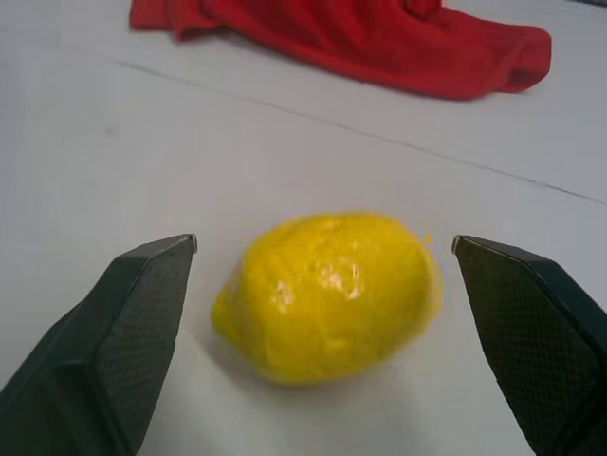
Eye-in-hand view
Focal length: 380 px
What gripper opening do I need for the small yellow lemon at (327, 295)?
6.4 centimeters wide.

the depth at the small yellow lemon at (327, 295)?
It's about 10.3 centimeters away.

